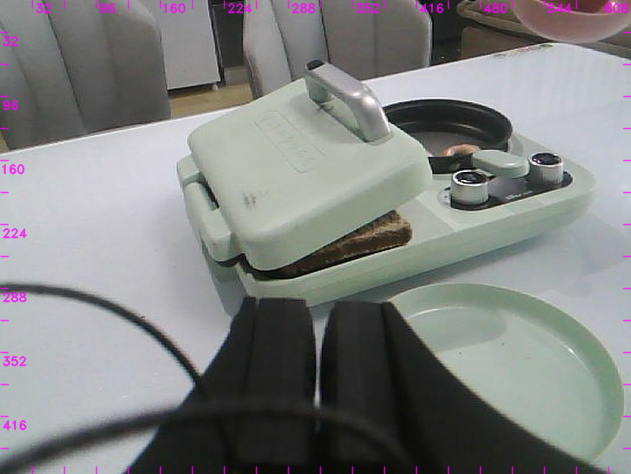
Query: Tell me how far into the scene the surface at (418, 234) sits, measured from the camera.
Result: ~478 mm
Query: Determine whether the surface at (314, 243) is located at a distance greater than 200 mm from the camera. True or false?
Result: true
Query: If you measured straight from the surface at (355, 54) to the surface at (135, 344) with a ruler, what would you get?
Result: ~1133 mm
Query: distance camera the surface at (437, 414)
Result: ~78 mm
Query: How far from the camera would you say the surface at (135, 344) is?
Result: ~480 mm
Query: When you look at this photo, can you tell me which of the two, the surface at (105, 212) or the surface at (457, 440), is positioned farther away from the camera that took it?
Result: the surface at (105, 212)
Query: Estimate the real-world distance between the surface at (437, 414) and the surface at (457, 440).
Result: ~6 mm
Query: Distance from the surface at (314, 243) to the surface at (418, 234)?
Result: ~101 mm
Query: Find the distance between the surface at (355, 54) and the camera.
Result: ~1435 mm
